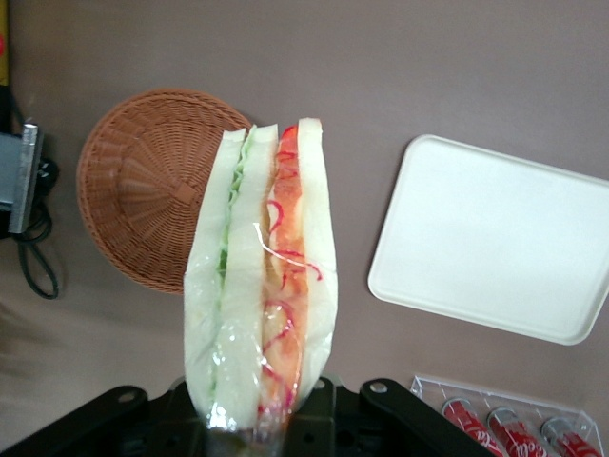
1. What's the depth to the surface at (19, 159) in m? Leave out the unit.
0.50
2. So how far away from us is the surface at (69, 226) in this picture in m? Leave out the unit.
0.60
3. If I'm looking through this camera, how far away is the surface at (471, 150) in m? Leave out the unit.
0.55
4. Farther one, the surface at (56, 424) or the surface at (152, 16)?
surface at (152, 16)
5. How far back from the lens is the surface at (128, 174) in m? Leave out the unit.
0.56
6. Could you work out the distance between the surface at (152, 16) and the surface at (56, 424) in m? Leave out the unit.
0.58
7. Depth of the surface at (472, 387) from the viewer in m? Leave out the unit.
0.64
